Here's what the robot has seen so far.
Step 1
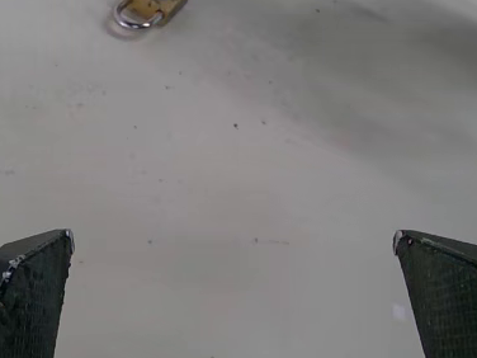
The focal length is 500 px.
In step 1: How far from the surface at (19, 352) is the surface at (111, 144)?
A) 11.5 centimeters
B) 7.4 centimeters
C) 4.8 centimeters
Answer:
A
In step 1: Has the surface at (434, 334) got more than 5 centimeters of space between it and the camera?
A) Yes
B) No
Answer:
A
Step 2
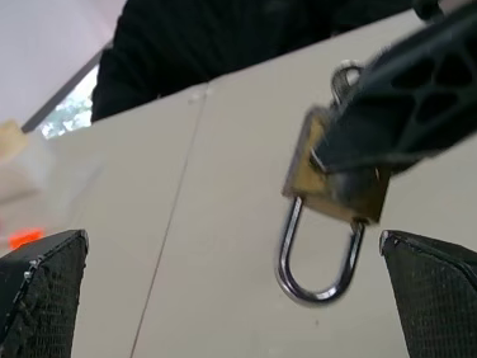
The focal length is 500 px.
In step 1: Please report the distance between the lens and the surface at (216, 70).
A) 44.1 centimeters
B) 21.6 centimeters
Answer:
B
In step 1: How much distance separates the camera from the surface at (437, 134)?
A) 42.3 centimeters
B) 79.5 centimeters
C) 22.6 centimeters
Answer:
C
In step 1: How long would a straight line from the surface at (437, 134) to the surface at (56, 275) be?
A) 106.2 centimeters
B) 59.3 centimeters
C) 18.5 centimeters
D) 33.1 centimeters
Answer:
C
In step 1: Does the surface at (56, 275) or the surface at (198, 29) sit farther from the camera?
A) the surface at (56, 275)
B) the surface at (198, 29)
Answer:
B
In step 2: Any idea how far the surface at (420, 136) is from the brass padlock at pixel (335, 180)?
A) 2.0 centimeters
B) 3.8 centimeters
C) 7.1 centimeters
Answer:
A
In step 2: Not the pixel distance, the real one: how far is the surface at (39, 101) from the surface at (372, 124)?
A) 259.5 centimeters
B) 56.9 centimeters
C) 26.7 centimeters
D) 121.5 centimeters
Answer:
D
